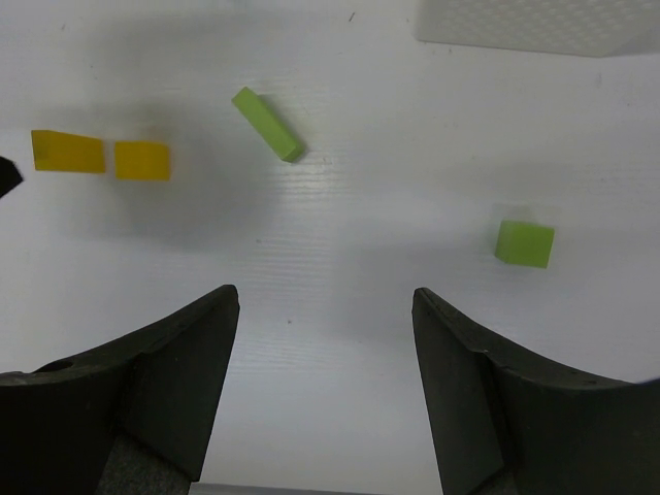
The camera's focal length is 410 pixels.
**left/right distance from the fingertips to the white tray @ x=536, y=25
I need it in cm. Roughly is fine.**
In the left-right direction, the white tray @ x=536, y=25 is displaced from the claw by 11 cm right.

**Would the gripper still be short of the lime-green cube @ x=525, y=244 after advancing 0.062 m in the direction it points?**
Yes

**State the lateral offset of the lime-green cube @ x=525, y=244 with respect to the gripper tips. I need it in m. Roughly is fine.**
Relative to the jaws, the side-to-side position of the lime-green cube @ x=525, y=244 is 0.12 m right.

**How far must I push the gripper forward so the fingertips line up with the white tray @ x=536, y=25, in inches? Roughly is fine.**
Along the tool axis, the white tray @ x=536, y=25 sits beyond the tool tip by 6 in.

